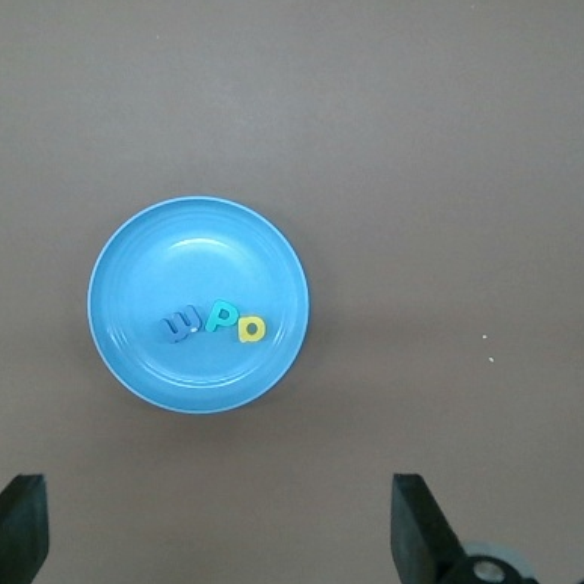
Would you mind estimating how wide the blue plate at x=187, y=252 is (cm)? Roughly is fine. 20 centimeters
